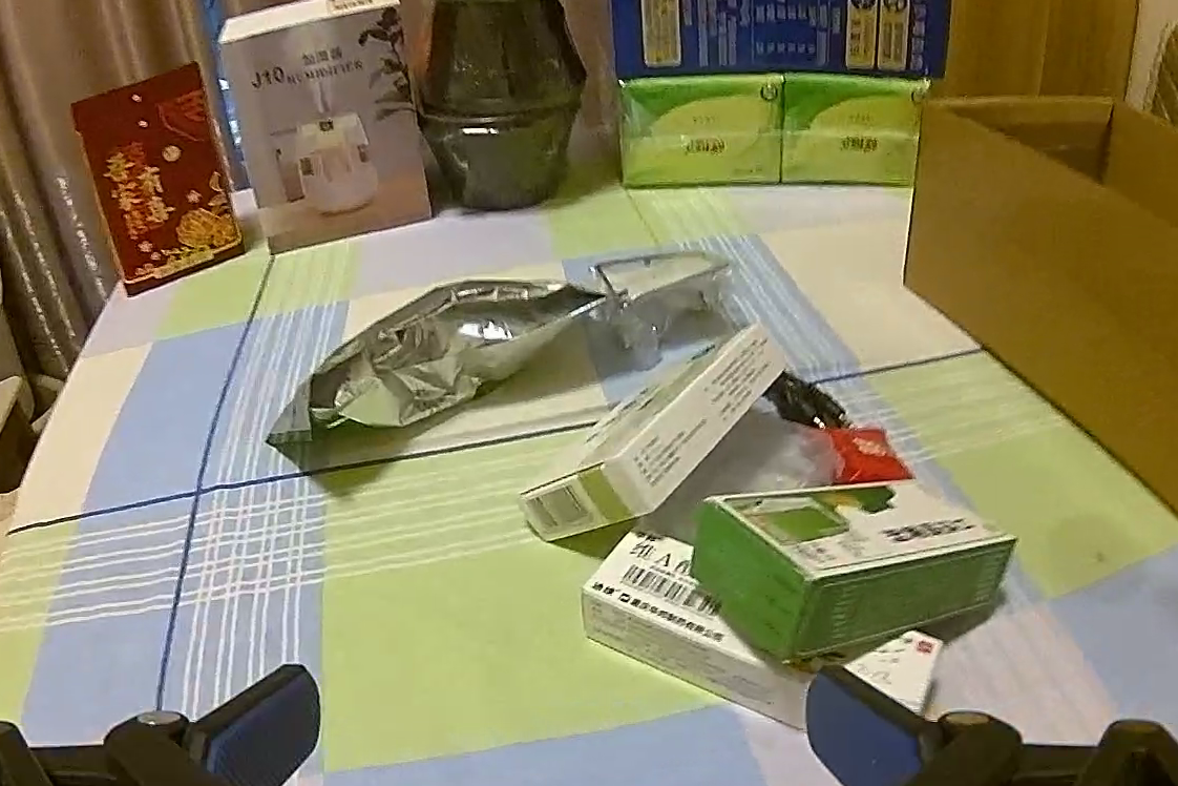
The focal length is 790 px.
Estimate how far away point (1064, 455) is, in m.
0.344
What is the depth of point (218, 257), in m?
0.563
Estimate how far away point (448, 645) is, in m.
0.296
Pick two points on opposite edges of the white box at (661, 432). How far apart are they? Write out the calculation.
Real span ~ 13.5 cm
Endpoints: (545, 540), (767, 335)
Span in the image = sqrt((767 - 545)**2 + (540 - 335)**2) = 302 px
